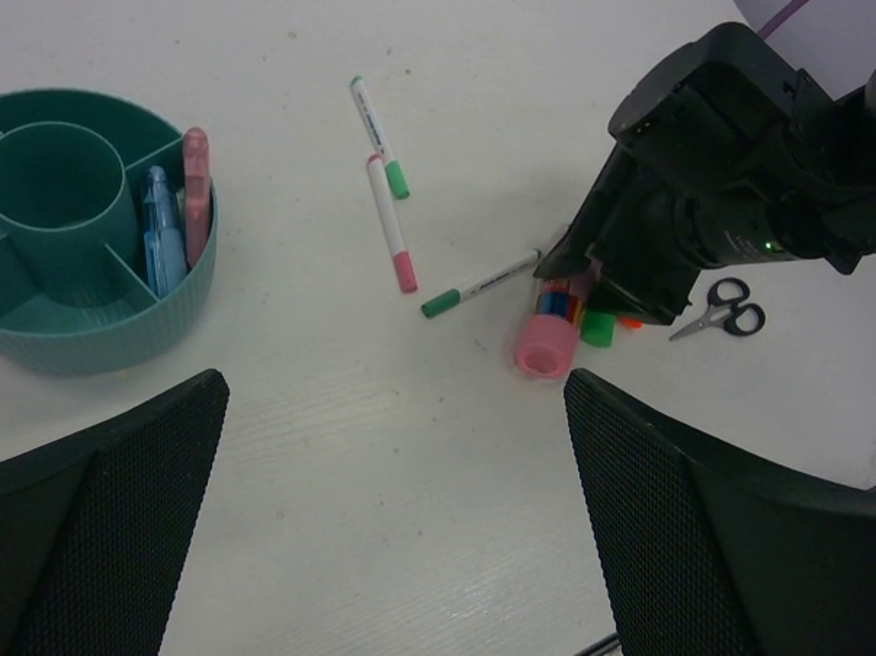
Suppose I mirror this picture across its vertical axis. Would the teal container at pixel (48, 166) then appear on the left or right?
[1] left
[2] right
[2] right
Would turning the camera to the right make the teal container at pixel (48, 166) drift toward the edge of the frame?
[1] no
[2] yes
[2] yes
